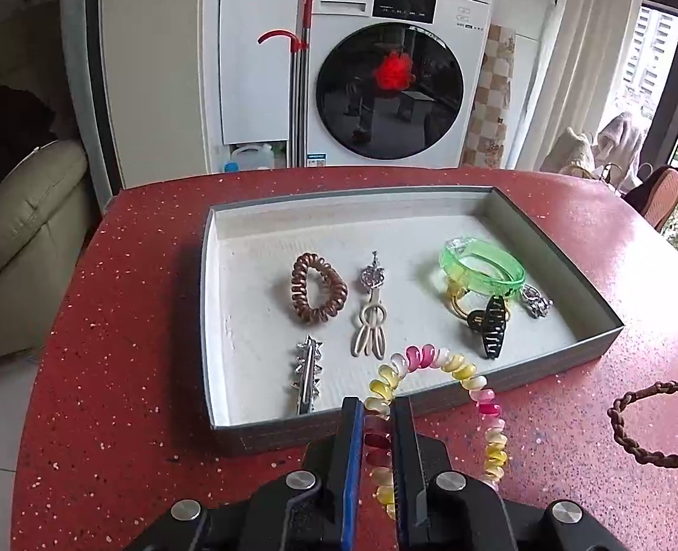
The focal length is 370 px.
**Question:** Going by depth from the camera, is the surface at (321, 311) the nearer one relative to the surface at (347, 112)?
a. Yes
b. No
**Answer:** a

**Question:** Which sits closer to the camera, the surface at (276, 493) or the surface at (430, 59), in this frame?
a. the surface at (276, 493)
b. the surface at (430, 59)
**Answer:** a

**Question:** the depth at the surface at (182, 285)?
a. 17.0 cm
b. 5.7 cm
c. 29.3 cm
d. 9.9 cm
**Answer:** c

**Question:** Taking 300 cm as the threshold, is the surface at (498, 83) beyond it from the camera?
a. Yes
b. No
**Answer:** b

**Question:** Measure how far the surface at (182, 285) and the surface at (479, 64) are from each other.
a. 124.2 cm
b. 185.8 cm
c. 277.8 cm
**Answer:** a

